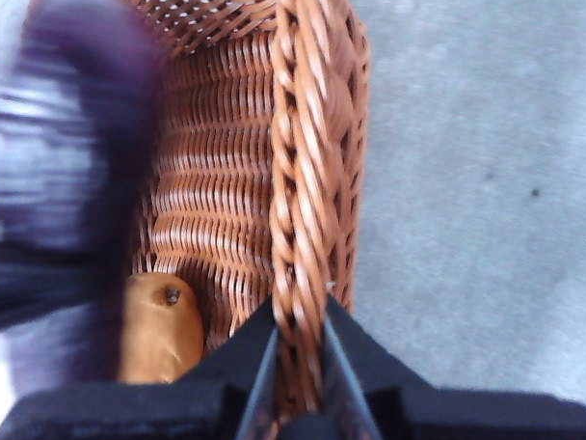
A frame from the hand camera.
Measure the orange-brown potato seen at (162, 325) to the eggplant seen at (77, 133), straight line. Measure in cm. Return JSON.
Answer: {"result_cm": 9.4}
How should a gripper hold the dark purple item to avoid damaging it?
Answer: Grip it gently around the middle so the smooth skin isn't bruised.
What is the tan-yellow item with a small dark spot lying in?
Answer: a woven wicker basket
I need to know which of pixel (348, 88) and pixel (541, 343) is farther from the camera. Return JSON.
Answer: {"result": "pixel (541, 343)"}
Which is closer to where the photo was taken from, pixel (229, 381) or the eggplant seen at (77, 133)? Return JSON.
Answer: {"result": "pixel (229, 381)"}
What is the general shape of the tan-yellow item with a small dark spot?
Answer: rounded and oval
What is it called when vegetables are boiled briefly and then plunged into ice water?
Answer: blanching
